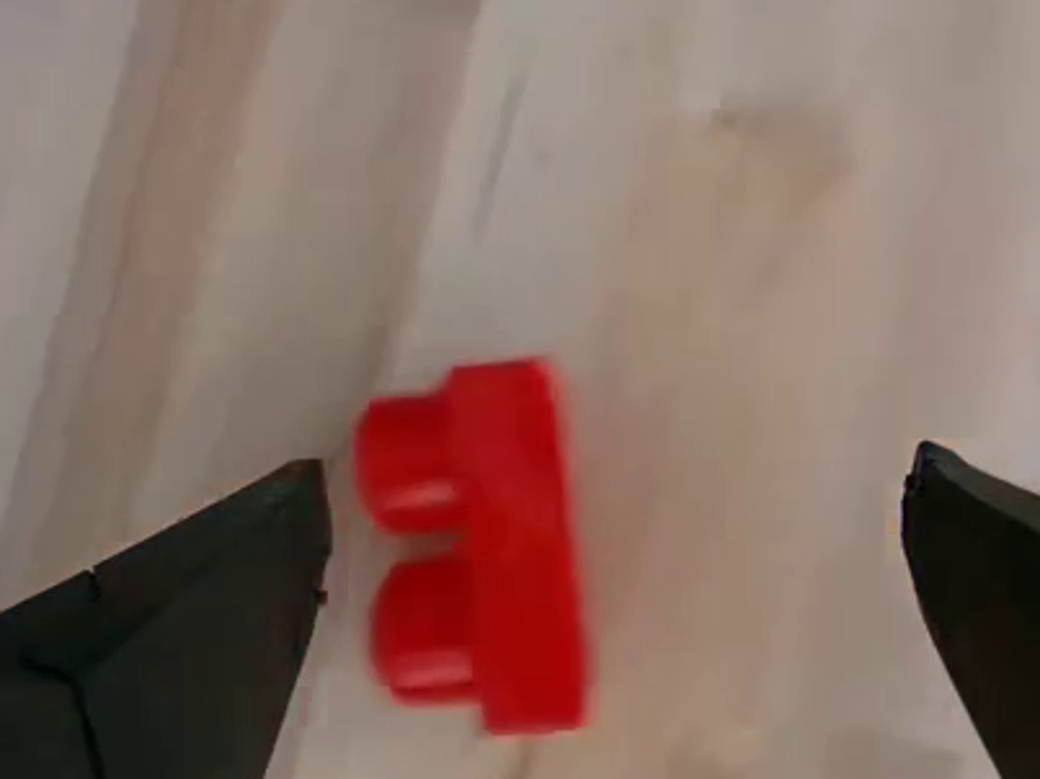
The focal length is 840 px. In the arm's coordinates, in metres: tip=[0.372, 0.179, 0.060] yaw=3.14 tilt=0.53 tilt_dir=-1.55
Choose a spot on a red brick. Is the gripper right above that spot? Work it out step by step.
Red brick: pixel (473, 542)
Where the gripper would land: (601, 499)
Error right in the picture ≈ -0.025 m
Error up in the picture ≈ -0.008 m
Picture right, in the arm's axes = (cos(yaw), sin(yaw)) = (cos(3.14), sin(3.14)) = (-1.000, 0.002)
Picture up, in the arm's axes = (-sin(yaw), cos(yaw)) = (-0.002, -1.000)
Move = error right × picture right + error up × picture up = -0.025 × (-1.000, 0.002) + (-0.008) × (-0.002, -1.000) = (0.025, 0.008) m
Target = tip + move = (0.372, 0.179) + (0.025, 0.008) = (0.397, 0.187) m
Length of the move = √(0.025² + 0.008²) = 0.026 m
Lined up (within 0.02 m)? 0.026 ≥ 0.02, so no
